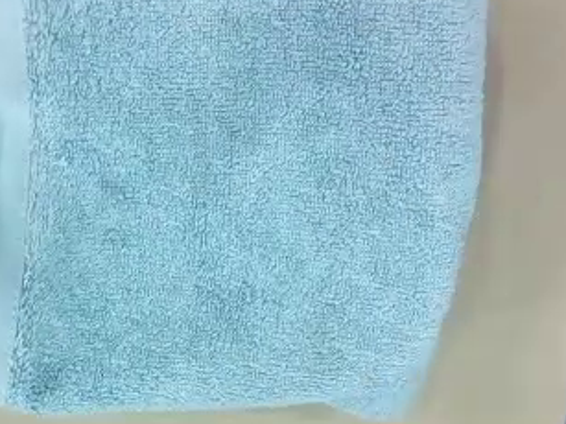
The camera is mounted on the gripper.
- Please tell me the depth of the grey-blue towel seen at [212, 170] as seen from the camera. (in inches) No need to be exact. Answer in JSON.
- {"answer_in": 9}
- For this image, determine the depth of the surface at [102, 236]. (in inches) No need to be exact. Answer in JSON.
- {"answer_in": 9}
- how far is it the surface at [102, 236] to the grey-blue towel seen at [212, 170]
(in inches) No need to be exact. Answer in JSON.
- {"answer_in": 2}
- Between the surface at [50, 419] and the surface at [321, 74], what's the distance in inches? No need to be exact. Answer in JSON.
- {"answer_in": 9}
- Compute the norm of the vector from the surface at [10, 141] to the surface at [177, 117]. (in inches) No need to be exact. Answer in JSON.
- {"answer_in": 2}
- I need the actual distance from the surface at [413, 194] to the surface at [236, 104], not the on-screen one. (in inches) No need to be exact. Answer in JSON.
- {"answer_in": 3}
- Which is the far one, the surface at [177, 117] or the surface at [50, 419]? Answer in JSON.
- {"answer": "surface at [50, 419]"}
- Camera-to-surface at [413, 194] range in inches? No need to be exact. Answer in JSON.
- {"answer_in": 9}
